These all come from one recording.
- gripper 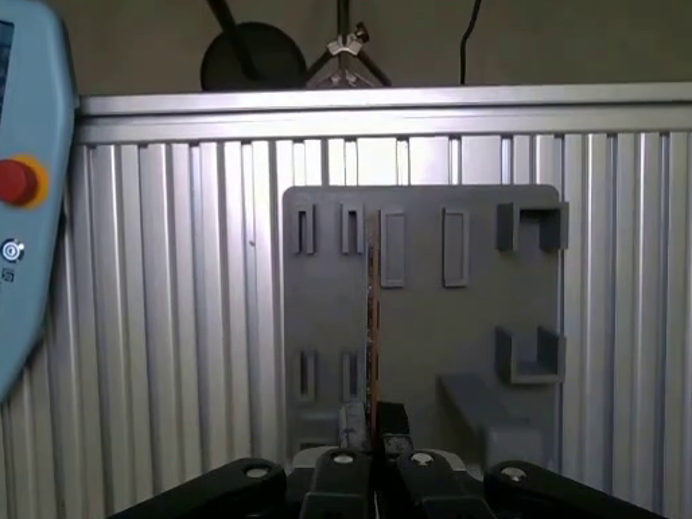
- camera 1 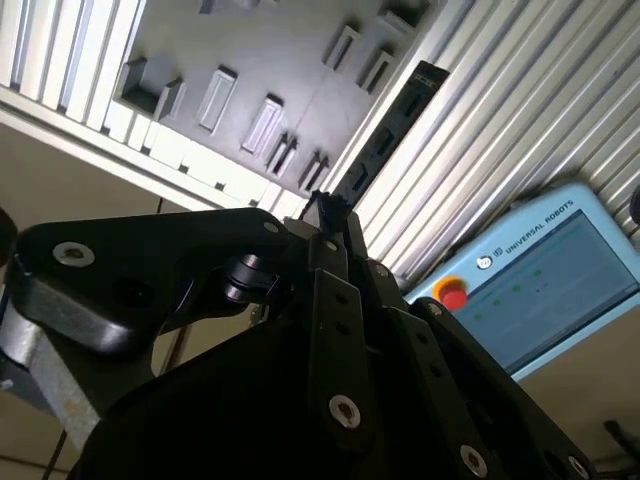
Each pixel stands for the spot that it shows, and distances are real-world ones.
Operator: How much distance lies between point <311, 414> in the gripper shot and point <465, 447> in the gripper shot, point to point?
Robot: Around 4.8 inches, point to point.
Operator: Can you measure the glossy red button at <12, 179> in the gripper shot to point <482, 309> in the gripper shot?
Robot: That's roughly 13.4 inches.
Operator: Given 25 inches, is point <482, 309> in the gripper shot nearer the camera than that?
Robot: yes
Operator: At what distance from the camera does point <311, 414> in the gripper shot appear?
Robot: 16.1 inches, roughly.
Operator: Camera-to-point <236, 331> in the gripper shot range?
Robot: Roughly 16.2 inches from the viewpoint.
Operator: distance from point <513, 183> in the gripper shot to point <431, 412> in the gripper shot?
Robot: roughly 7.3 inches
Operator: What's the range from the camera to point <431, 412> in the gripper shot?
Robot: It's roughly 16.2 inches from the lens.
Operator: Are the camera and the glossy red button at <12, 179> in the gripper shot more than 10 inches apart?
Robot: yes
